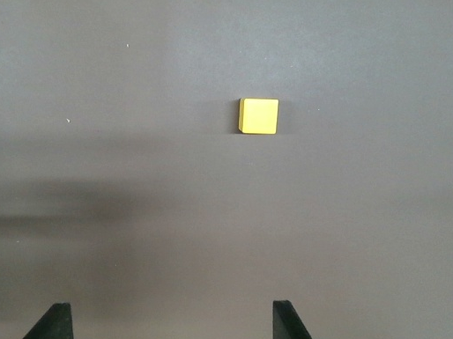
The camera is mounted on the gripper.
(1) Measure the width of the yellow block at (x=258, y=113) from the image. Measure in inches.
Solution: 2.1 inches
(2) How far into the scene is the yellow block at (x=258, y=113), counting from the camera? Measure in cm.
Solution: 50.0 centimeters
